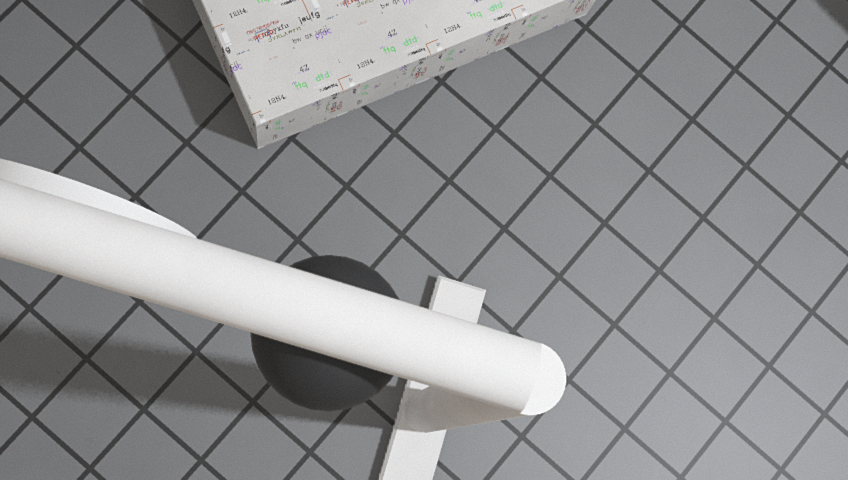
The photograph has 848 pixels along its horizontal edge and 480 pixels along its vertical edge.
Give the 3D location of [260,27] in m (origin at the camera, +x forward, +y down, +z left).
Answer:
(0.736, -0.121, 0.093)

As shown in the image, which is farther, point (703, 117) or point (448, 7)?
point (703, 117)

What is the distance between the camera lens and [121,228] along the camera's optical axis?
16.52 inches

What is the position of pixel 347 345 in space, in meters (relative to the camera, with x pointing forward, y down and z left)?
(0.422, 0.035, 0.025)

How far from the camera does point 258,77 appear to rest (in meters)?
0.731

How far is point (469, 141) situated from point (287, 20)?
0.138 meters

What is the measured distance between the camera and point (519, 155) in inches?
31.52

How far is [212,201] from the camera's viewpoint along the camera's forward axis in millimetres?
775

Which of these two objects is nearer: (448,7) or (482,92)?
(448,7)

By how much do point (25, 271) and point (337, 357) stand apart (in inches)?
15.22

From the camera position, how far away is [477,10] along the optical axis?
2.467 ft

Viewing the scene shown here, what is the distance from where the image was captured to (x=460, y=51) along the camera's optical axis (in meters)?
0.769

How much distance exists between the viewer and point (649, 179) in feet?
2.648

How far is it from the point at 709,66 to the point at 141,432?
1.374ft

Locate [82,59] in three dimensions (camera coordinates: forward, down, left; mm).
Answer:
(781, -109, 207)

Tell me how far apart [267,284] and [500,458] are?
0.380 meters

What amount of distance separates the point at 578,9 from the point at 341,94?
0.164 metres

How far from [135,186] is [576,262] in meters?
0.271

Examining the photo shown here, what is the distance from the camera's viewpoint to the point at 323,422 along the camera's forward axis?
761 mm

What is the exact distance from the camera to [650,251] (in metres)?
0.799
